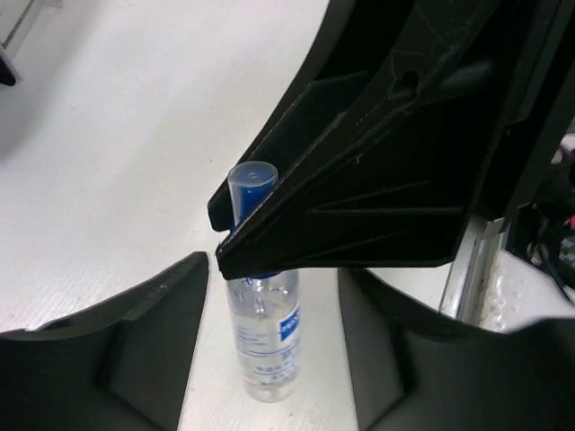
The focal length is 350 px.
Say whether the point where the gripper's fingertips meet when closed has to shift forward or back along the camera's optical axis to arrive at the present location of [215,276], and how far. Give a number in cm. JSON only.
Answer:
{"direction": "forward", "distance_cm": 17.7}

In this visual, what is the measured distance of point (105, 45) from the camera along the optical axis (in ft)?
1.222

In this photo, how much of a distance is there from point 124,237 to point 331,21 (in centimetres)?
26.9

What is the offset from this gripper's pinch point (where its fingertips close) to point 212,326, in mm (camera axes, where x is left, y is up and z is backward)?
(58, -77, -163)

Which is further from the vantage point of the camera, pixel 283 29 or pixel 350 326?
pixel 283 29

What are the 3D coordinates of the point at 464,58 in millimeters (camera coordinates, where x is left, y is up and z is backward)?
(-42, 38, -81)

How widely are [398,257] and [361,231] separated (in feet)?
0.053

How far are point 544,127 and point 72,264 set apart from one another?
331mm

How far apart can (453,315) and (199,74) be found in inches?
15.23

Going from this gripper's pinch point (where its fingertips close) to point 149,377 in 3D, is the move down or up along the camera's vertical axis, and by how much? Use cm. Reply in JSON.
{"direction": "down", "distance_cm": 2.2}

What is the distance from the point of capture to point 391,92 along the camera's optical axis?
3.45 inches

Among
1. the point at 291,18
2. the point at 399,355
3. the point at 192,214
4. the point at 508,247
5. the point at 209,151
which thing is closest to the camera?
the point at 399,355

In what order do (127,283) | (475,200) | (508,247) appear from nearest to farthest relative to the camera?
1. (475,200)
2. (127,283)
3. (508,247)

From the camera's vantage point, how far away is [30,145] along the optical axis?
321mm

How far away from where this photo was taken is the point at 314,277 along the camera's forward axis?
0.350m

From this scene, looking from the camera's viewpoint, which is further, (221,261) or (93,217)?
(93,217)

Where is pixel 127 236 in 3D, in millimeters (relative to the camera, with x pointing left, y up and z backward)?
(142, -14, -318)

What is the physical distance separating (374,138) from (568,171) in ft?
1.458

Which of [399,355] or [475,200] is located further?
[475,200]

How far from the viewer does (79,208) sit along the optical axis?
31.4cm

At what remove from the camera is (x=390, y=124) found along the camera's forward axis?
3.45 inches

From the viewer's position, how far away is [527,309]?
0.405 meters

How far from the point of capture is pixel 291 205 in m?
0.105

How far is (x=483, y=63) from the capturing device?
0.081 m

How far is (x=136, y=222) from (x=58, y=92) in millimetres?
155

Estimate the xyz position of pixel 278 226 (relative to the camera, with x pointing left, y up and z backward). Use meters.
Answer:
(0.002, -0.002, -0.109)

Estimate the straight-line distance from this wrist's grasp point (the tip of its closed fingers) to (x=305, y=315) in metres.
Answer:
0.203
